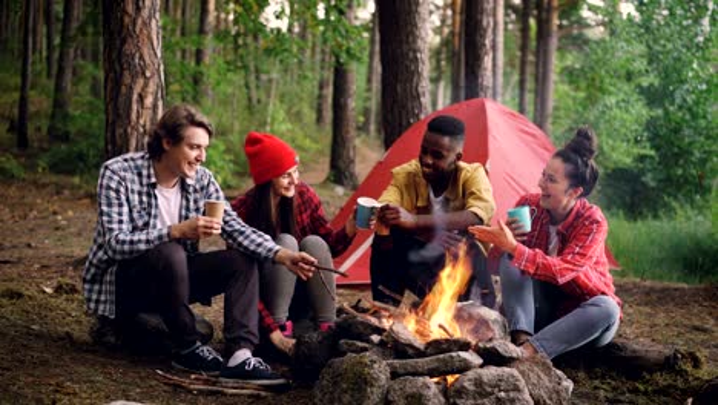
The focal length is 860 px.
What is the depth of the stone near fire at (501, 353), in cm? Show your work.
Opposite edges: (475, 351), (522, 351)
True span ≈ 20.3 cm
Span in the image = 522 − 475 = 47 px
Depth = focal length × true span ÷ span in the image = 860 × 20.3 ÷ 47 = 371.4 cm
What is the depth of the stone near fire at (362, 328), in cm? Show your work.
Opposite edges: (334, 326), (385, 331)
True span ≈ 23.4 cm
Span in the image = √((385 − 334)² + (331 − 326)²) = 51 px
Depth = focal length × true span ÷ span in the image = 860 × 23.4 ÷ 51 = 394.6 cm
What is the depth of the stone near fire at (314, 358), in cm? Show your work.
Opposite edges: (312, 331), (312, 383)
True span ≈ 24.5 cm
Span in the image = 383 − 331 = 52 px
Depth = focal length × true span ÷ span in the image = 860 × 24.5 ÷ 52 = 405.2 cm
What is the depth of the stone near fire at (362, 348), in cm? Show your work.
Opposite edges: (337, 347), (394, 355)
True span ≈ 25.3 cm
Span in the image = √((394 − 337)² + (355 − 347)²) = 58 px
Depth = focal length × true span ÷ span in the image = 860 × 25.3 ÷ 58 = 375.1 cm
